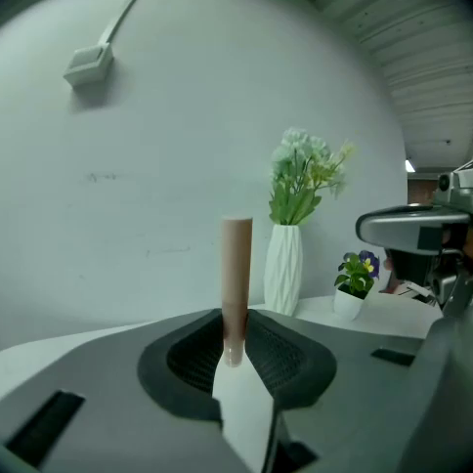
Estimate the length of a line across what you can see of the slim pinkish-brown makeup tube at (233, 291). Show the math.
True size ≈ 1.7 cm
Endpoints: (222, 291), (248, 292)
Size in pixels = √((248 - 222)² + (292 - 291)²) = 26 px
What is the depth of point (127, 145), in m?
0.21
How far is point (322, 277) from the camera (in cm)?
45.4
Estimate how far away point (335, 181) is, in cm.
20.1
